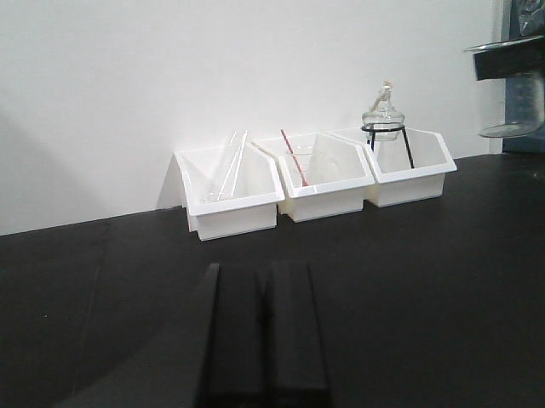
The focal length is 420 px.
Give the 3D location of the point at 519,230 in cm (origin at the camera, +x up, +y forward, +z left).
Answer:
(-6.7, 61.3, -37.0)

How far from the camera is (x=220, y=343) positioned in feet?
0.276

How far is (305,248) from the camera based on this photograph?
2.029 ft

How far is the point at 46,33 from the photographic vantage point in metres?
0.726

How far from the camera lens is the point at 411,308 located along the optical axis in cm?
45.0

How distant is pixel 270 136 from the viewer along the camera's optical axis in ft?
2.910

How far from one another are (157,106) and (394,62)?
517 mm

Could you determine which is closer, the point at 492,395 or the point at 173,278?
the point at 492,395

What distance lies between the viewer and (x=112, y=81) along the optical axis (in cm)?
77.4

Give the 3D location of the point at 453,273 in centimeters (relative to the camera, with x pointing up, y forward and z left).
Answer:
(-10.7, 51.3, -23.0)

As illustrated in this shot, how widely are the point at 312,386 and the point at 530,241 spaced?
619 mm

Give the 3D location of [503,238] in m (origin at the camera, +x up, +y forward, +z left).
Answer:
(-0.075, 0.593, -0.336)

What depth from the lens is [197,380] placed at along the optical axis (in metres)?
0.067

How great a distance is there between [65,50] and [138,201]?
0.993 feet

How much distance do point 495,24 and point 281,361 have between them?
43.42 inches

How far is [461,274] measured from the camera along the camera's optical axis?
1.676ft

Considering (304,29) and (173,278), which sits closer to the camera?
(173,278)

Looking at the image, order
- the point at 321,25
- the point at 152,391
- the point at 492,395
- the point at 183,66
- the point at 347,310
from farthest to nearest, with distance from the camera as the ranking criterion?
1. the point at 321,25
2. the point at 183,66
3. the point at 347,310
4. the point at 492,395
5. the point at 152,391

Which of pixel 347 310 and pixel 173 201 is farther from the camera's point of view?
pixel 173 201

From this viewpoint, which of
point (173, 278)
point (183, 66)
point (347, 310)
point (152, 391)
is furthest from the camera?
point (183, 66)

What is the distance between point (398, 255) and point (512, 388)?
247mm

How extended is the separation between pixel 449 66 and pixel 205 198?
62.7 centimetres

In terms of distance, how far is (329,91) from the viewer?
0.898 m
